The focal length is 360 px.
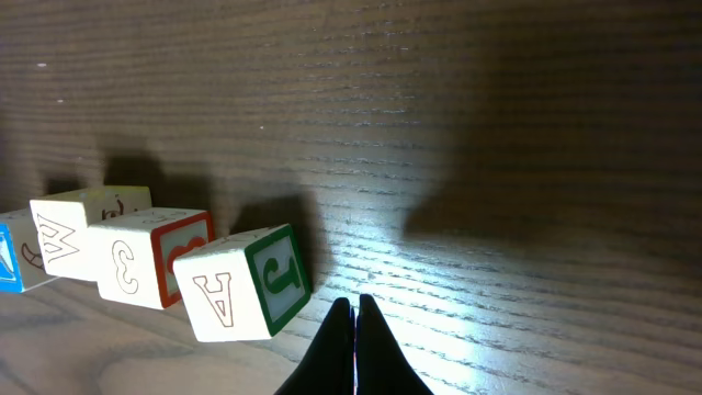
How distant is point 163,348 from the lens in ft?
0.56

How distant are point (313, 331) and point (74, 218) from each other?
0.319 ft

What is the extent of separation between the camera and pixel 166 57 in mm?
136

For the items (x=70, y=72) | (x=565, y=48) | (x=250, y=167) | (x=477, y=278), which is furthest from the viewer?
(x=70, y=72)

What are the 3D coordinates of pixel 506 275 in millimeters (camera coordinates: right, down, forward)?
(49, 25, 109)

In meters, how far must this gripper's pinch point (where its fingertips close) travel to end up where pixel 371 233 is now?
0.04

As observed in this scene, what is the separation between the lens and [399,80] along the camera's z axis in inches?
4.27

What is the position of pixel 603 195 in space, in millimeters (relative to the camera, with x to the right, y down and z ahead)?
(70, 0, 96)

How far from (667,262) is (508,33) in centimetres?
7.5

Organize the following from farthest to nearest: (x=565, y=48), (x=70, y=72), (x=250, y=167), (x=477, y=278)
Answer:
1. (x=70, y=72)
2. (x=250, y=167)
3. (x=477, y=278)
4. (x=565, y=48)

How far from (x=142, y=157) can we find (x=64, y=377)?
15.7cm

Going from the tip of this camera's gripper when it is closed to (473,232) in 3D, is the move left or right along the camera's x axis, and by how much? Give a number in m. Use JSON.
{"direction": "right", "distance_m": 0.039}

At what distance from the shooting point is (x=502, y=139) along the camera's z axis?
10.2 centimetres

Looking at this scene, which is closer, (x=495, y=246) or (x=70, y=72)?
(x=495, y=246)

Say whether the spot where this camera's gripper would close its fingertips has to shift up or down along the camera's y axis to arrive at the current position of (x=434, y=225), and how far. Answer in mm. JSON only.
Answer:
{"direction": "up", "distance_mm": 25}

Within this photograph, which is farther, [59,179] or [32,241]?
[59,179]

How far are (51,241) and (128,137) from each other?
5.0 cm

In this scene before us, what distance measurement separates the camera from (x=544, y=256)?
0.342 ft

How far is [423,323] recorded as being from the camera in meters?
0.12

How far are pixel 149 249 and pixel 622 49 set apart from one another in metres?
0.15

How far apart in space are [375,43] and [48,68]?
152 mm

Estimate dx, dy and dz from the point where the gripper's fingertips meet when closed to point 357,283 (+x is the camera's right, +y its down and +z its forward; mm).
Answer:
(4, -3, 33)

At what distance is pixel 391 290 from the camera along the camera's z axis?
0.406ft

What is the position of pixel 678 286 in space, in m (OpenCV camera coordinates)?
(0.089, 0.024, 0.095)

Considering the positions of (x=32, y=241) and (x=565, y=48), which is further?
(x=32, y=241)

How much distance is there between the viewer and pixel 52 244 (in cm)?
13.4

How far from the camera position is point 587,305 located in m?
0.10
